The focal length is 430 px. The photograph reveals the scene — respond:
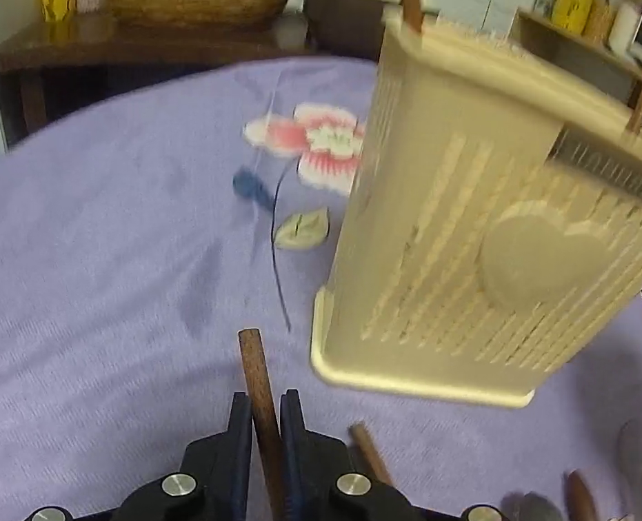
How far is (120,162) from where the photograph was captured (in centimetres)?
29.3

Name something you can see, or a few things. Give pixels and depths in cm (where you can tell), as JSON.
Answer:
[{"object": "brown chopstick", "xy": [258, 378]}, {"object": "cream perforated holder", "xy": [506, 274], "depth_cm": 14.6}, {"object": "loose chopstick", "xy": [368, 455], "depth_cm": 17.0}]

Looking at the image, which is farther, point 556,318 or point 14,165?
point 14,165

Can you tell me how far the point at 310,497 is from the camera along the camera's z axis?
0.237 ft

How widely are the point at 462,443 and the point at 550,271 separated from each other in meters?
0.099

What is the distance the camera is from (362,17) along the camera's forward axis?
60.5 cm

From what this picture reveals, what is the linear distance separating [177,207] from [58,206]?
0.275ft

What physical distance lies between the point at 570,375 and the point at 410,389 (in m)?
0.129

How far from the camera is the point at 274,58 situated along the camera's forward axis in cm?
64.7

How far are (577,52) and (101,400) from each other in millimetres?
1451

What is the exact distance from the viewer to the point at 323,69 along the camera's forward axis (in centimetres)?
47.8

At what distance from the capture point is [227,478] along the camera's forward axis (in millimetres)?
74

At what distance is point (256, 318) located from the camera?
0.215m

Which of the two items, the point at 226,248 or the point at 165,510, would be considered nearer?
the point at 165,510

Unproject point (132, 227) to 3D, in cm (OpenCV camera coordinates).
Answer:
(-11.6, -2.2, 24.4)

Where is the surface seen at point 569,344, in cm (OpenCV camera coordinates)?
(12.2, 3.7, 17.7)

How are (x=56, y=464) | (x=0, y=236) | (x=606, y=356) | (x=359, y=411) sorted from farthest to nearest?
(x=606, y=356) > (x=0, y=236) > (x=359, y=411) > (x=56, y=464)

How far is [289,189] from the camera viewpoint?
0.308 meters
